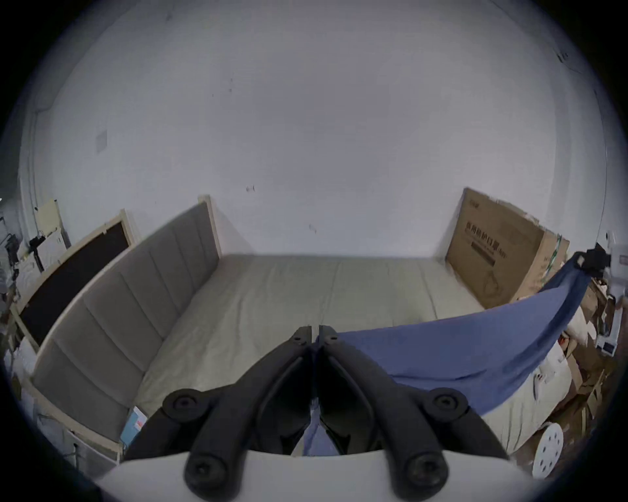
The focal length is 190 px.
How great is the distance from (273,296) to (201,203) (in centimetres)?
63.7

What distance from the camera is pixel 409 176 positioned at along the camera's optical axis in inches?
33.57

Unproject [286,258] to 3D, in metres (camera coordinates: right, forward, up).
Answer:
(-0.162, 1.068, -0.035)

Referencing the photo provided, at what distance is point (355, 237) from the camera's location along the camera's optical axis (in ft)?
3.407

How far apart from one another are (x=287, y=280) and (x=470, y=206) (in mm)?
1140

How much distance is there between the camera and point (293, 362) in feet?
0.243

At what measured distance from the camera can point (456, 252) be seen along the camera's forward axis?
98.4 cm

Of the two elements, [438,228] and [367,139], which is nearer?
[367,139]

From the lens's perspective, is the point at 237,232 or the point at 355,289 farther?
the point at 237,232

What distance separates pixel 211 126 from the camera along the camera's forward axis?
2.396 ft

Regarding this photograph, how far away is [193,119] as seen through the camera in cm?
69.3

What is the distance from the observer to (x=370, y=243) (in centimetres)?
105.8

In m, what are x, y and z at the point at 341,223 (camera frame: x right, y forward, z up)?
(0.147, 0.999, 0.158)

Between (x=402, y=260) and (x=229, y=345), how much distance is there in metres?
1.012

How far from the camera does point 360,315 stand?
0.702 metres

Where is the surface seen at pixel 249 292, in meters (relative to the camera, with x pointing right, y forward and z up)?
(-0.296, 0.808, -0.184)

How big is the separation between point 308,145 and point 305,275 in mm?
640

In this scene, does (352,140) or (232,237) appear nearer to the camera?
(352,140)

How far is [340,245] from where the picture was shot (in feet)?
3.501

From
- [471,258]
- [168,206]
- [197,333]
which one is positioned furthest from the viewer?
[168,206]

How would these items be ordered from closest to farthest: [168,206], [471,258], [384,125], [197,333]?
1. [197,333]
2. [384,125]
3. [471,258]
4. [168,206]

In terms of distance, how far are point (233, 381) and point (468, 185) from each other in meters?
1.490

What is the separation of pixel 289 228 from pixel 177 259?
0.604 metres
